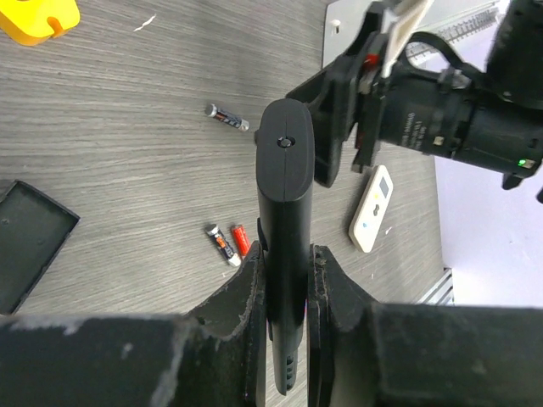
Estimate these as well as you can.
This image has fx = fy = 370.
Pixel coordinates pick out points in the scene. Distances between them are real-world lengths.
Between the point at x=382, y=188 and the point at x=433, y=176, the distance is 321mm.
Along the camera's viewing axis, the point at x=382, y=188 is 513mm out.
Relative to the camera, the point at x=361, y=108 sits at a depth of 241mm.
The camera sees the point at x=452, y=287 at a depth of 823mm.
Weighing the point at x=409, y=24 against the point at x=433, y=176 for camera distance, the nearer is the point at x=409, y=24.
